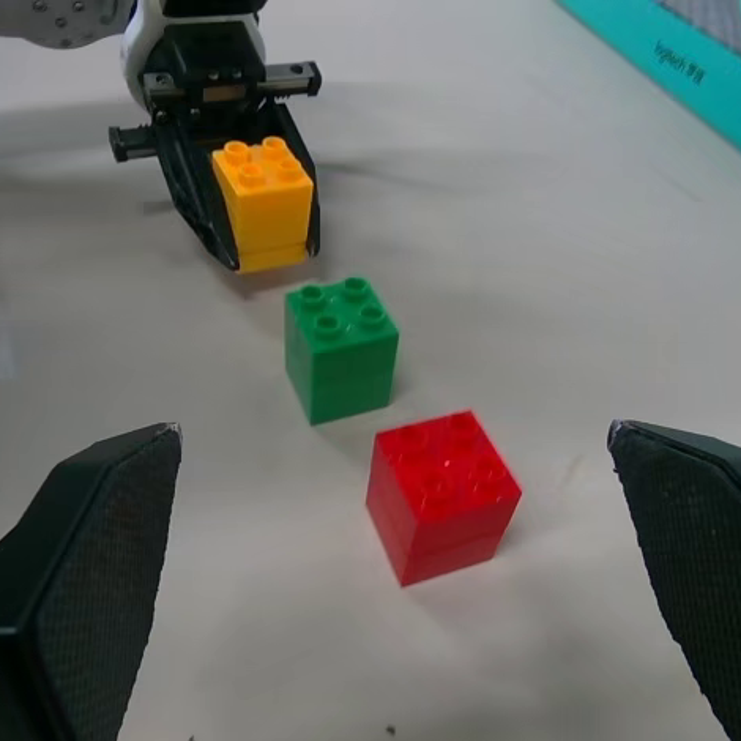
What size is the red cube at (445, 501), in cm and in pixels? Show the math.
Physical span ≈ 4.3 cm
Edge pixels: (419, 423), (466, 565)
Span in the image = √((466 - 419)² + (565 - 423)²) = 150 px
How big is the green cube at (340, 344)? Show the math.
Physical span ≈ 4.4 cm
Edge pixels: (326, 287), (358, 413)
Span in the image = √((358 - 326)² + (413 - 287)²) = 130 px
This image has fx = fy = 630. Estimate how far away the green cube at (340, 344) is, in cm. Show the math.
Distance from the camera = focal length × physical span / span in the image = 630 × 4.4 / 130 = 21.3 cm
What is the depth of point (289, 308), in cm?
20.6
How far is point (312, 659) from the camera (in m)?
0.158
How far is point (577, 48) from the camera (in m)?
0.456
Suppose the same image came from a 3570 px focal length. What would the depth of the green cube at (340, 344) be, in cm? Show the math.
Distance from the camera = focal length × physical span / span in the image = 3570 × 4.4 / 130 = 120.8 cm
